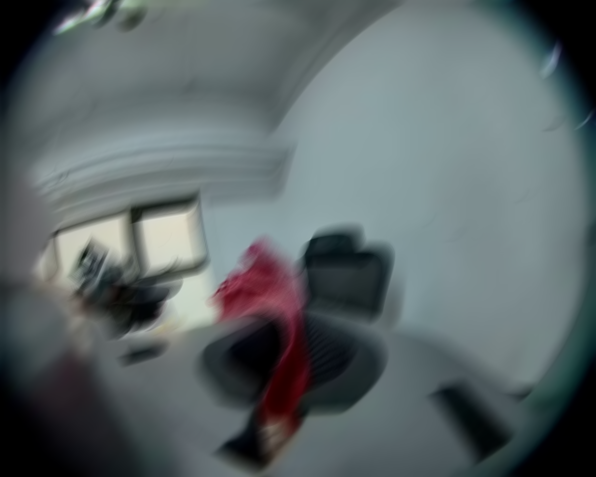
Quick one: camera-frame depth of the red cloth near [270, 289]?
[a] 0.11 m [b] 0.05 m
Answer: a
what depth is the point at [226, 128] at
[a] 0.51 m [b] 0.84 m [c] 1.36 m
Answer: c
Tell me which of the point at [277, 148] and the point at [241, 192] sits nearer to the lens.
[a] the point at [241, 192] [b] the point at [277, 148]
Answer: b
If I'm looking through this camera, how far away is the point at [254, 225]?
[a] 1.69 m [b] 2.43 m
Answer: a
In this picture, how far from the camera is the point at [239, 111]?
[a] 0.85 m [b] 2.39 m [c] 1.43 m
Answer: c
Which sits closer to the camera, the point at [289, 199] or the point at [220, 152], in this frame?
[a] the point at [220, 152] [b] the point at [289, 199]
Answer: a
